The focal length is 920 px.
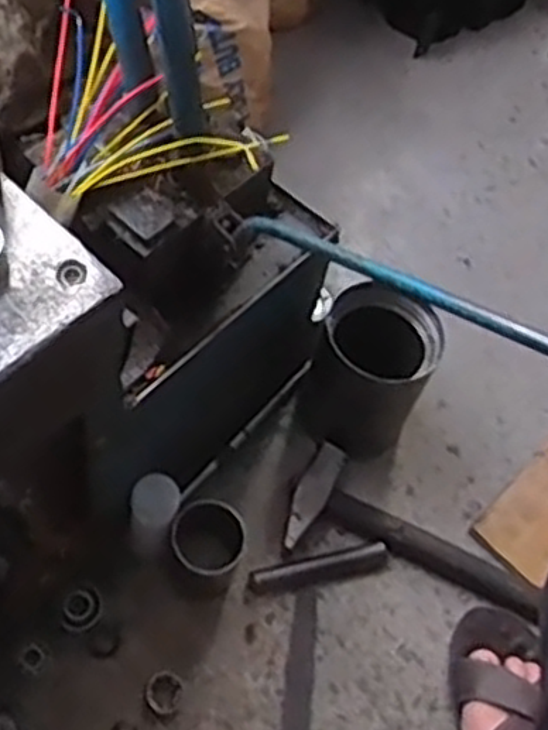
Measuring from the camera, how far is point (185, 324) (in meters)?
0.78

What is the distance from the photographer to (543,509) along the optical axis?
104.5 centimetres

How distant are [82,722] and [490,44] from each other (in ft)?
3.83

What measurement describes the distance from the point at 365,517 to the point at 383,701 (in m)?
0.17

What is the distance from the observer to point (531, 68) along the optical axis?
1441 mm

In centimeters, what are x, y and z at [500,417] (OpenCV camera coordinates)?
(25.6, 5.4, 109.9)

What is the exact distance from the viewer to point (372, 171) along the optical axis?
1.28 m

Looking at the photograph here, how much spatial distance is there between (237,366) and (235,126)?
1.006 feet

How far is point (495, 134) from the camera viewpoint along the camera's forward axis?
1.36 m

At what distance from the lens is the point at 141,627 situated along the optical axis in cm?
92.1

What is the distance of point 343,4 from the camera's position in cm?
144.0

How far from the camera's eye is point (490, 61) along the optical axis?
4.759ft

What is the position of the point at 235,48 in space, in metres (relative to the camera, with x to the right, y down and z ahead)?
(-0.049, -0.407, 1.135)

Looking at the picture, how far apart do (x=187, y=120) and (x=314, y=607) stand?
0.51 meters

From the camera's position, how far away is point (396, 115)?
4.410 feet

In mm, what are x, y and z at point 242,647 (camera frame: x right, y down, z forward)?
(-34, 264, 929)

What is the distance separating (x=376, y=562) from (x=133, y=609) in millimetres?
250
